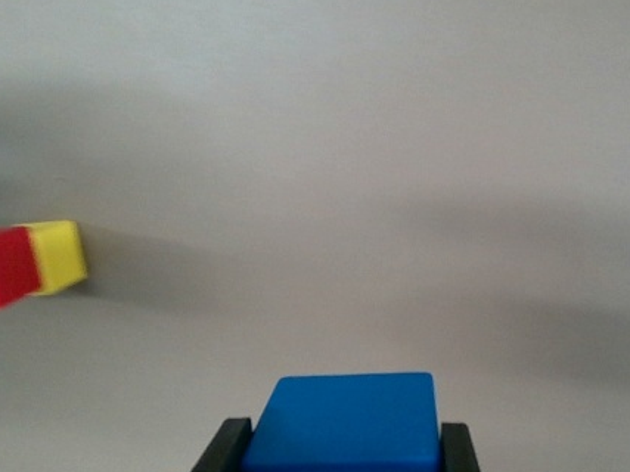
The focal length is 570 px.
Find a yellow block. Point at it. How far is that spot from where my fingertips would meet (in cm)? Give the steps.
Where the fingertips would meet: pixel (349, 453), depth ≈ 16.4 cm
Yellow block: pixel (56, 242), depth ≈ 45.3 cm
Ahead = object depth - fingertip depth = 45.3 - 16.4 = 28.9 cm
Right of the fingertips ≈ -25.3 cm
Down from the fingertips ≈ -6.2 cm
Total distance = sqrt(ahead^2 + right^2 + down^2) = sqrt(28.9^2 + (-25.3)^2 + (-6.2)^2) = 38.9 cm
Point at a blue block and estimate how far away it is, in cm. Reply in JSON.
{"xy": [343, 456], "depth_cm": 13.9}
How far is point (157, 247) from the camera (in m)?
0.475
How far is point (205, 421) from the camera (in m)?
0.512
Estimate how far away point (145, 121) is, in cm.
45.0
